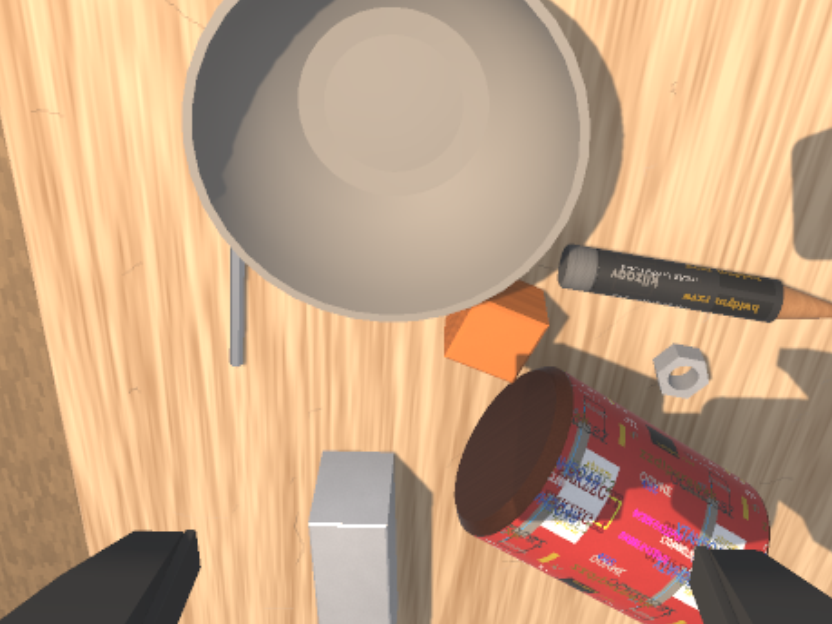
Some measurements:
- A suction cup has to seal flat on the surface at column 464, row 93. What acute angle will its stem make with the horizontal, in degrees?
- 85°
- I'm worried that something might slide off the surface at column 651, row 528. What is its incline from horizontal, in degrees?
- 32°
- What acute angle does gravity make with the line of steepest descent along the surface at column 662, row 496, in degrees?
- 38°
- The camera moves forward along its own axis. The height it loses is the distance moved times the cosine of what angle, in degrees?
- 32°
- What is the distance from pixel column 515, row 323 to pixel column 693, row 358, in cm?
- 8.2 cm
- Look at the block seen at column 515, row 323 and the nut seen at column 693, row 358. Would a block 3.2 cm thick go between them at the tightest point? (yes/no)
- yes
